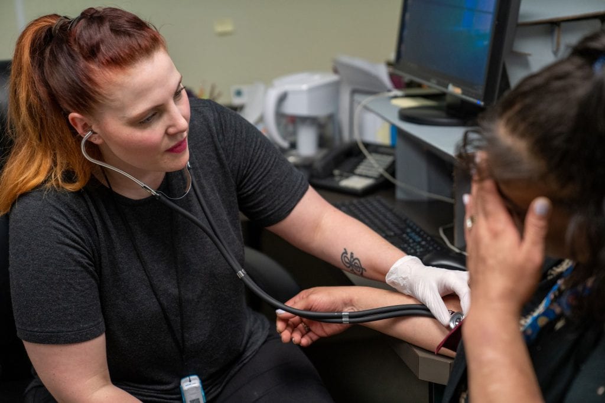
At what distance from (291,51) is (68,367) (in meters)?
1.70

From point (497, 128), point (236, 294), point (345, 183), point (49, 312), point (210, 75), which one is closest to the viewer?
point (497, 128)

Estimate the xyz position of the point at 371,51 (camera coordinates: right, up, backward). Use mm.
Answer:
(280, 606, -2537)

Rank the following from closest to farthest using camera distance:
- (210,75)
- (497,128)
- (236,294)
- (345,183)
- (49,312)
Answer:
(497,128)
(49,312)
(236,294)
(345,183)
(210,75)

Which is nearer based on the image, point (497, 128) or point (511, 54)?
point (497, 128)

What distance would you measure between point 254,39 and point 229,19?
12cm

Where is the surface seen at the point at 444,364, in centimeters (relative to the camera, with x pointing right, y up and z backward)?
(23, -26, -101)

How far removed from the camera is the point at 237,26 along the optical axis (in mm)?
2396

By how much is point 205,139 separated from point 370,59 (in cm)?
143

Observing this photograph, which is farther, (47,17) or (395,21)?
(395,21)

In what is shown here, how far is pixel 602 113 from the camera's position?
0.64m

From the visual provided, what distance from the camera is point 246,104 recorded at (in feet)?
7.91

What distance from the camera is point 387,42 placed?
2.55m

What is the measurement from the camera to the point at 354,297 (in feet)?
3.94

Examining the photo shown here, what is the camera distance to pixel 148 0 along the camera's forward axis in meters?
2.28

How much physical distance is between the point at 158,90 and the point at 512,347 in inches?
27.2

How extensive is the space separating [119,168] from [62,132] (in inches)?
4.6

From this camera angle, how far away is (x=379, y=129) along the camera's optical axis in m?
2.09

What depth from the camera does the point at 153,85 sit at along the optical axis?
3.48 ft

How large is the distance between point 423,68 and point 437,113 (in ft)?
0.63

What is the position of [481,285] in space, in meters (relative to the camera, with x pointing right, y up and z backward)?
(0.22, -0.10, -0.77)

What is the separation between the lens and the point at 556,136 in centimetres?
67

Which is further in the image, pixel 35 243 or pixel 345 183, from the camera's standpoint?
pixel 345 183
